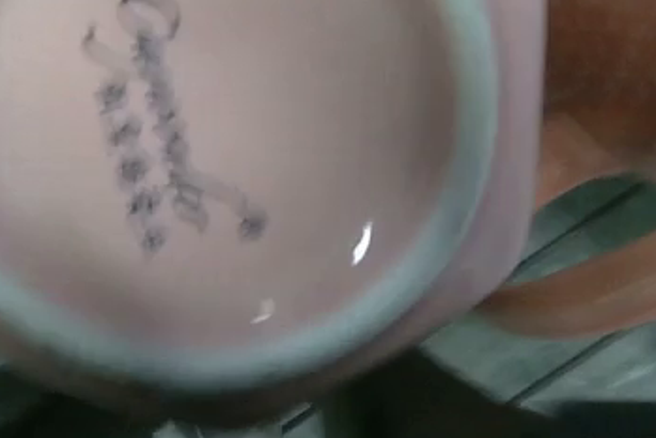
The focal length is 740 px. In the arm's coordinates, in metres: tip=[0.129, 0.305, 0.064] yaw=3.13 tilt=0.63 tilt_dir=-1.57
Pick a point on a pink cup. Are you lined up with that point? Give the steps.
Pink cup: pixel (235, 153)
Spot straight below the gripper: (250, 206)
Gap right in the picture ≈ 0.005 m (measured parallel to the ground, though from here the point appears left of the landing spot)
Gap up in the picture ≈ 0.042 m
Picture right, in the arm's axes = (cos(yaw), sin(yaw)) = (cos(3.13), sin(3.13)) = (-1.000, 0.012)
Picture up, in the arm's axes = (-sin(yaw), cos(yaw)) = (-0.012, -1.000)
Move = gap right × picture right + gap up × picture up = 0.005 × (-1.000, 0.012) + 0.042 × (-0.012, -1.000) = (-0.006, -0.042) m
Goal = tip + move = (0.129, 0.305) + (-0.006, -0.042) = (0.123, 0.263) m
Length of the move = √((-0.006)² + (-0.042)²) = 0.042 m
Lined up (within 0.02 m)? 0.042 ≥ 0.02, so no
